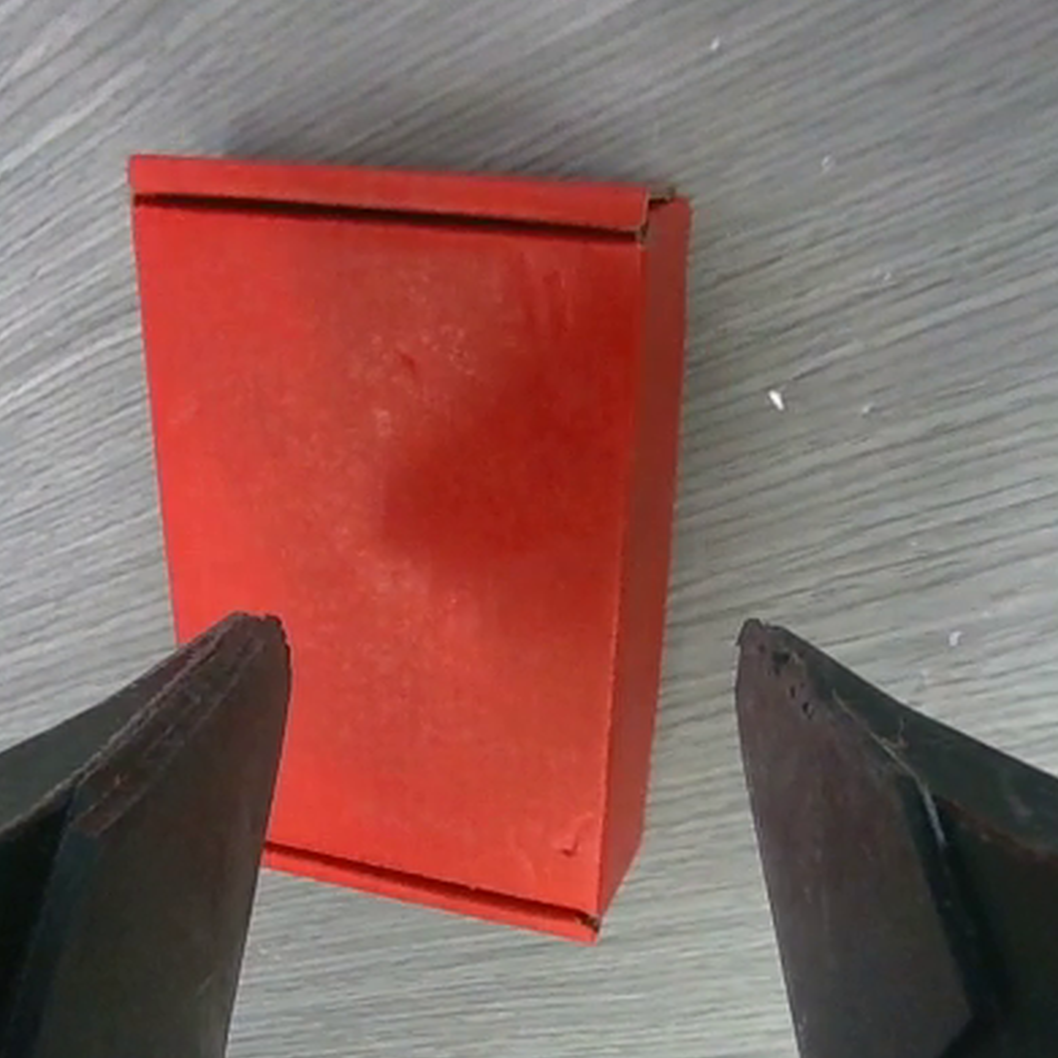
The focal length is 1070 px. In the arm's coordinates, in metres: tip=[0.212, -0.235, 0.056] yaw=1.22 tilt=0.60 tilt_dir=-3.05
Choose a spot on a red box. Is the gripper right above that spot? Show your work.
Red box: at (413, 375)
Where the gripper would land: (540, 604)
Error right in the image ≈ -0.019 m
Error up in the image ≈ 0.034 m
Image right, in the arm's axes = (cos(yaw), sin(yaw)) = (cos(1.22), sin(1.22)) = (0.344, 0.939)
Image up, in the arm's axes = (-sin(yaw), cos(yaw)) = (-0.939, 0.344)
Move = error right × image right + error up × image up = -0.019 × (0.344, 0.939) + 0.034 × (-0.939, 0.344) = (-0.038, -0.006) m
New position = tip + move = (0.212, -0.235) + (-0.038, -0.006) = (0.174, -0.241) m
Length of the move = √((-0.038)² + (-0.006)²) = 0.038 m
Lined up (within 0.02 m)? 0.038 ≥ 0.02, so no
